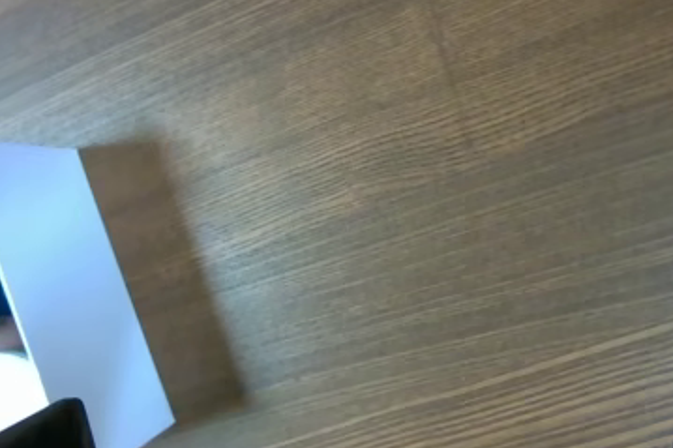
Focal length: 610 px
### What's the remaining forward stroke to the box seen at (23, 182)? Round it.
Looks like 24cm.

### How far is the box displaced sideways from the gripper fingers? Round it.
Should be 21cm left.

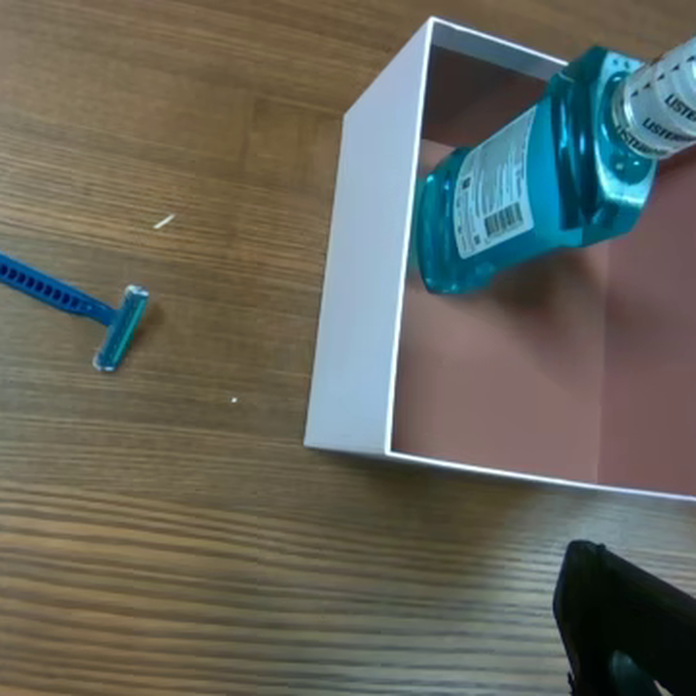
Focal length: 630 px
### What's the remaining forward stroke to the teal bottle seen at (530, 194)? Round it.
Looks like 19cm.

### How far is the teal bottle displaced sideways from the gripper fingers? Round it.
Should be 12cm right.

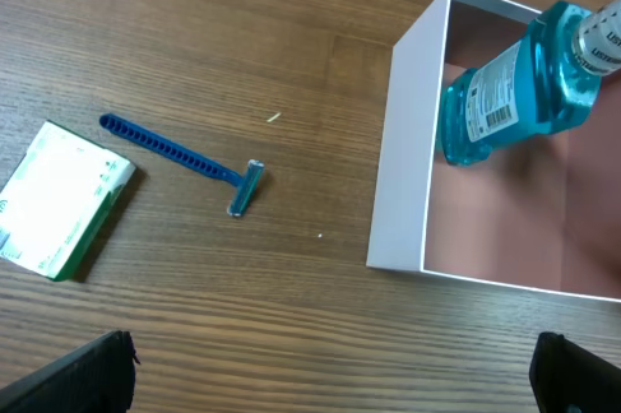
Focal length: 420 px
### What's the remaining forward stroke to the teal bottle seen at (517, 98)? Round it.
Looks like 19cm.

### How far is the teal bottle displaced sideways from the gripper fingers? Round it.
Should be 12cm right.

